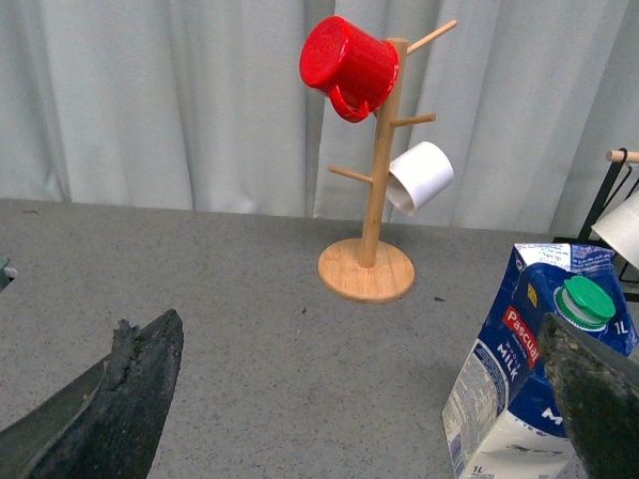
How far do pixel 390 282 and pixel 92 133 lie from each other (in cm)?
48.7

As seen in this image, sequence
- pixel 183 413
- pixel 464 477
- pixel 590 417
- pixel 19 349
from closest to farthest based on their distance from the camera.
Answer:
pixel 590 417, pixel 464 477, pixel 183 413, pixel 19 349

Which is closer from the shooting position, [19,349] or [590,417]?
[590,417]

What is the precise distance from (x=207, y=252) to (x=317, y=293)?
172mm

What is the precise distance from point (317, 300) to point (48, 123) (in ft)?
1.62

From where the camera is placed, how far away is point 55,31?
55.9 centimetres

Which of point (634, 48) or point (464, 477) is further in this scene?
point (634, 48)

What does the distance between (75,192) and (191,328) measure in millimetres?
375

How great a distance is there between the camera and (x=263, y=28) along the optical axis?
21.60 inches

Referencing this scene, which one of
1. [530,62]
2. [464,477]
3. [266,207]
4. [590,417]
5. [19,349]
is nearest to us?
[590,417]

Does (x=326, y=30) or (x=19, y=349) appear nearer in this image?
(x=326, y=30)

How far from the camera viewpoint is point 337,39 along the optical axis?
379mm

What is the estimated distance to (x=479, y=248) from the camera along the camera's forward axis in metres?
0.65

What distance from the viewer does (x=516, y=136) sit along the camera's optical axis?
0.62 m

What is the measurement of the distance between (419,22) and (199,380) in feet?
1.66

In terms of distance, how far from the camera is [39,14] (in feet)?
1.84

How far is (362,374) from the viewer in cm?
43.6

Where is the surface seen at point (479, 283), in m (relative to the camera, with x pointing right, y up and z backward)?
(0.216, -0.060, -0.577)

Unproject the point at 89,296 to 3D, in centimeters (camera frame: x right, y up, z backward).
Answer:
(-27.9, -6.9, -51.1)

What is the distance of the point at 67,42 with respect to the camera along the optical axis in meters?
0.57

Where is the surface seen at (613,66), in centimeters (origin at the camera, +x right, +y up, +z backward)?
(40.4, 23.7, -58.6)

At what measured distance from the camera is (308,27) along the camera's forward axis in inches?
22.03

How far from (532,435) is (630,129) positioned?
0.56 meters
